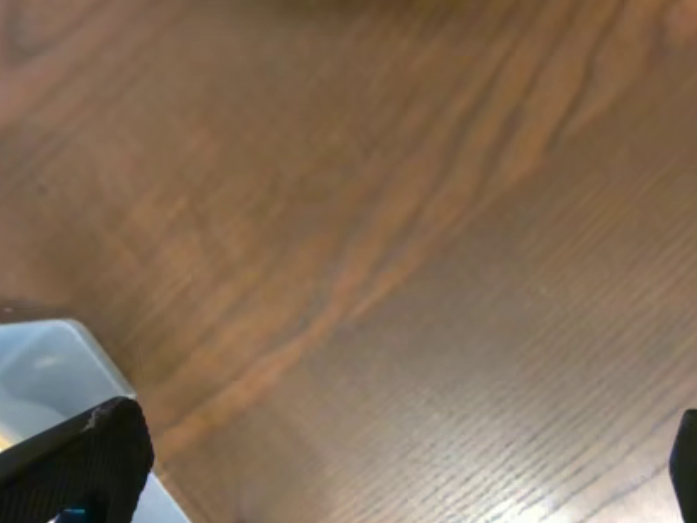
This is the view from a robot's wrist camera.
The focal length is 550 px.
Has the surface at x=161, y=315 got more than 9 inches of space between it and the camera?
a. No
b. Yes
b. Yes
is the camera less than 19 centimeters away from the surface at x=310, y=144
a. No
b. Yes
a. No
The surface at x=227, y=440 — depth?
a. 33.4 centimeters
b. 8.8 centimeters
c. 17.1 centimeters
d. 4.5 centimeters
a. 33.4 centimeters
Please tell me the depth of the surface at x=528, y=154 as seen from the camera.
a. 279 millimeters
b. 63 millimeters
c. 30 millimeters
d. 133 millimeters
a. 279 millimeters
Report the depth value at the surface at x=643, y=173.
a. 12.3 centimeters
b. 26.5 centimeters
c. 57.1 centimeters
b. 26.5 centimeters
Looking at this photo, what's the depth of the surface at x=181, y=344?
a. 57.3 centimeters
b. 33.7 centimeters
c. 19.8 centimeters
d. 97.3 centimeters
b. 33.7 centimeters
